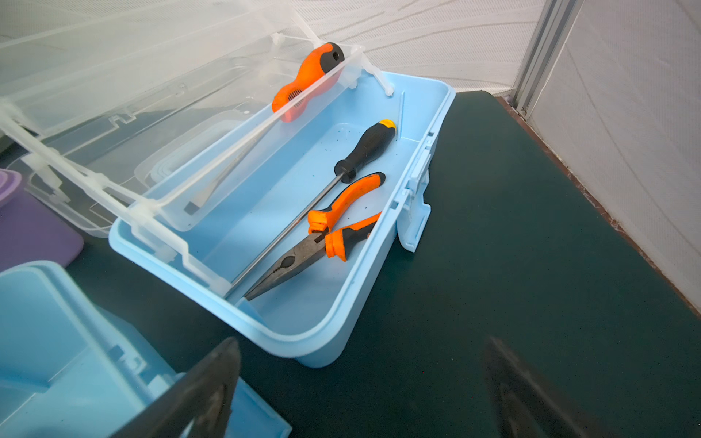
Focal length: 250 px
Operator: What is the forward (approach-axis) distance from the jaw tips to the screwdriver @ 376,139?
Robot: 21.4 cm
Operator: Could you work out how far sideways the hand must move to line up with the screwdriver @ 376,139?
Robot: 2.4 cm to the right
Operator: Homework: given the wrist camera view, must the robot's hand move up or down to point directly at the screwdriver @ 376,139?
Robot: up
